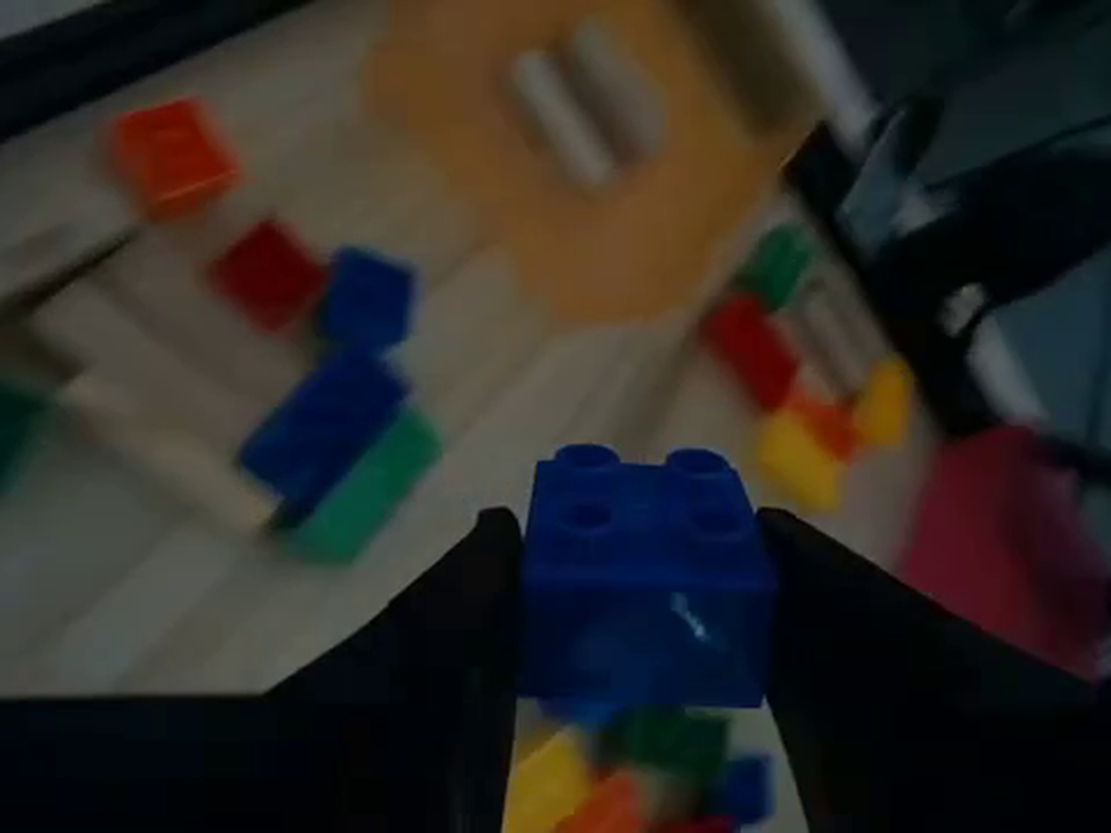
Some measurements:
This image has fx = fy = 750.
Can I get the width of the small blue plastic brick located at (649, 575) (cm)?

roughly 3.0 cm

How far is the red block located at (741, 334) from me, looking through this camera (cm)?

roughly 45.5 cm

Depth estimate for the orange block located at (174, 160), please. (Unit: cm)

roughly 26.3 cm

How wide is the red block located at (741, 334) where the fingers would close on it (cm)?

roughly 3.6 cm

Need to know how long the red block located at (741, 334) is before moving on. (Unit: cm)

roughly 7.0 cm

